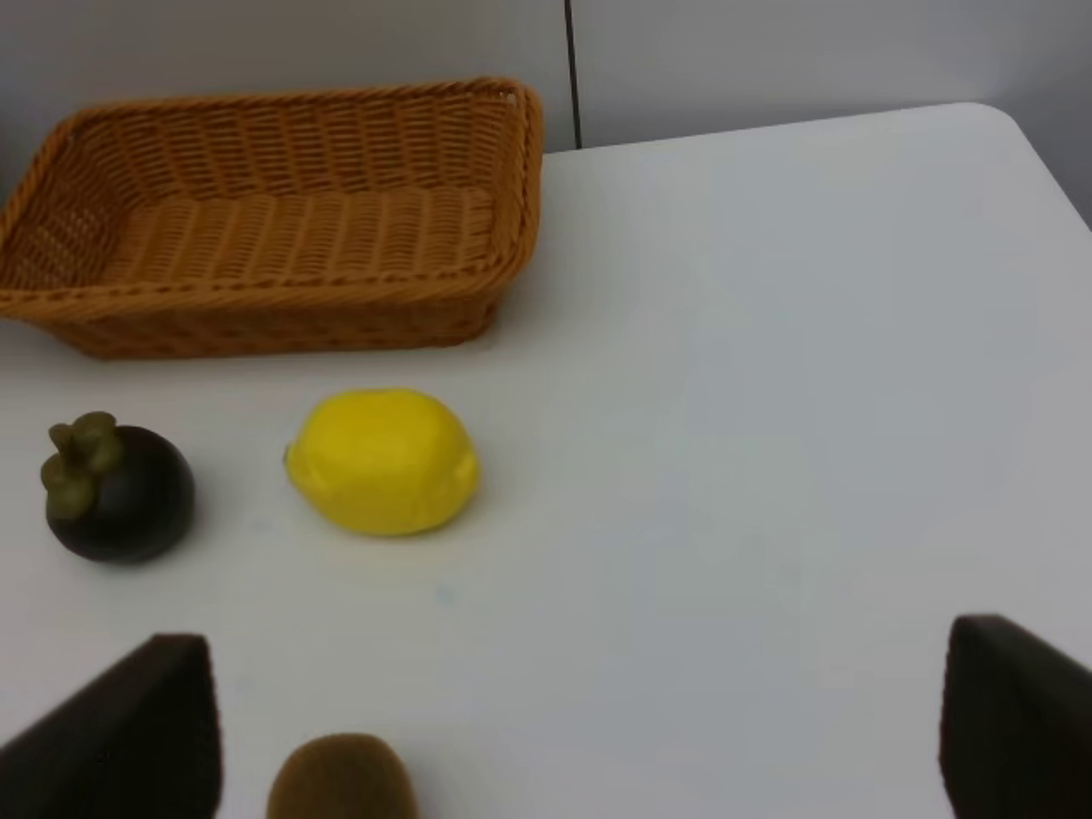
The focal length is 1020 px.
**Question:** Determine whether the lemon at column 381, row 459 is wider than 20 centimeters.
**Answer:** No

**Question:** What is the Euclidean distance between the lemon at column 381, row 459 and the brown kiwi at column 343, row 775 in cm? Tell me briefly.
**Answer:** roughly 13.5 centimeters

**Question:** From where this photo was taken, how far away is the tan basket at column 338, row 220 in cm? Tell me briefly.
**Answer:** It's 63.3 centimeters away.

